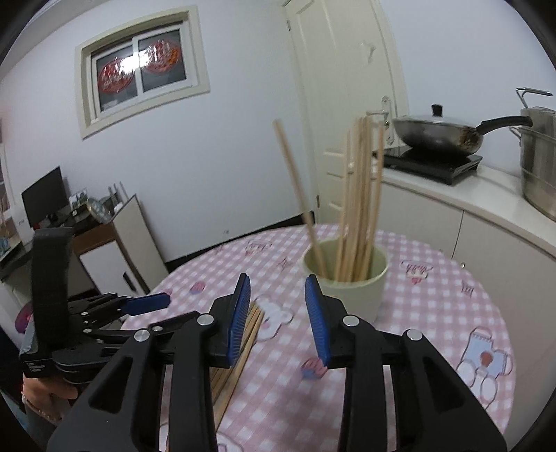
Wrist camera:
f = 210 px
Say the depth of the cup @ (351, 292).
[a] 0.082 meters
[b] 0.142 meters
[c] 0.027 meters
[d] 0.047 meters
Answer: b
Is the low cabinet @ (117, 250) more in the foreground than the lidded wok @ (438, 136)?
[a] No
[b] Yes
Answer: a
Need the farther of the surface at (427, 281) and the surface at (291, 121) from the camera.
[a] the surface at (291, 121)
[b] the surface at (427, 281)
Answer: a
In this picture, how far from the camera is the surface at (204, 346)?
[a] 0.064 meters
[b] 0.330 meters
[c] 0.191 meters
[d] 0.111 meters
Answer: a
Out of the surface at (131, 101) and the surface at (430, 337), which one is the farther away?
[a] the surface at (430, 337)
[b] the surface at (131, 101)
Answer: b
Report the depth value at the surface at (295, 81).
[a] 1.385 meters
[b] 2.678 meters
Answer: a
